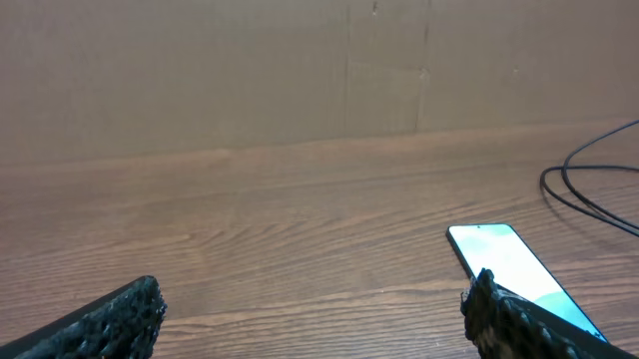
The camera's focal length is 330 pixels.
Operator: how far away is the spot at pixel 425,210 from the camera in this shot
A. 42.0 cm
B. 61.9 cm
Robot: A
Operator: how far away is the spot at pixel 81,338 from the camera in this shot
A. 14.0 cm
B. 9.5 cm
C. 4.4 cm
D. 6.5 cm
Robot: D
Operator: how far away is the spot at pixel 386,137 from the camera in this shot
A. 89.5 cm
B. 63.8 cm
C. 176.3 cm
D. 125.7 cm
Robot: B
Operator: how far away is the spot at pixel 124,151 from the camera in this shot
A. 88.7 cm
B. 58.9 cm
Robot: B
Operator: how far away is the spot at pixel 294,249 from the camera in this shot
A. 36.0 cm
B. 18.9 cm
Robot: A
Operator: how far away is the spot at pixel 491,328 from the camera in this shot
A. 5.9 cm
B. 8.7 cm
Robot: B
